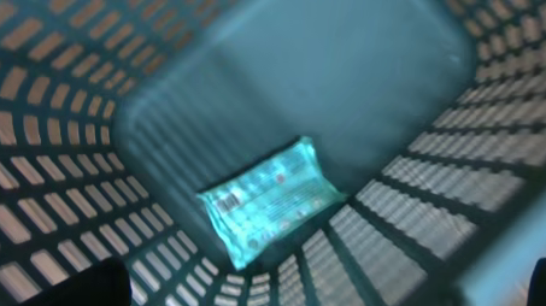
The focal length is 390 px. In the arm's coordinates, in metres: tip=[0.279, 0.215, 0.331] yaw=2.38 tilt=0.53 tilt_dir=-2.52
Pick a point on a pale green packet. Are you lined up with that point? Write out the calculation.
Pale green packet: pixel (266, 200)
Where the gripper would land: (290, 192)
Offset right in the picture ≈ -0.023 m
Offset up in the picture ≈ -0.008 m
Picture right, in the arm's axes = (cos(yaw), sin(yaw)) = (cos(2.38), sin(2.38)) = (-0.724, 0.690)
Picture up, in the arm's axes = (-sin(yaw), cos(yaw)) = (-0.690, -0.724)
Move = offset right * picture right + offset up * picture up = -0.023 * (-0.724, 0.690) + (-0.008) * (-0.690, -0.724) = (0.022, -0.010) m
New position = tip + move = (0.279, 0.215) + (0.022, -0.010) = (0.301, 0.205) m
Distance to move = sqrt(0.022^2 + (-0.010)^2) = 0.024 m
Lined up (within 0.02 m)? 0.024 >= 0.02, so no
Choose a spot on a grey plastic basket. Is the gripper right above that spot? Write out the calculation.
Grey plastic basket: pixel (468, 49)
Where the gripper would land: (290, 192)
Offset right in the picture ≈ 0.190 m
Offset up in the picture ≈ 0.152 m
Picture right, in the arm's axes = (cos(yaw), sin(yaw)) = (cos(2.38), sin(2.38)) = (-0.724, 0.690)
Picture up, in the arm's axes = (-sin(yaw), cos(yaw)) = (-0.690, -0.724)
Move = offset right * picture right + offset up * picture up = 0.190 * (-0.724, 0.690) + 0.152 * (-0.690, -0.724) = (-0.242, 0.021) m
New position = tip + move = (0.279, 0.215) + (-0.242, 0.021) = (0.037, 0.236) m
Distance to move = sqrt((-0.242)^2 + 0.021^2) = 0.243 m
Lined up (within 0.02 m)? 0.243 >= 0.02, so no
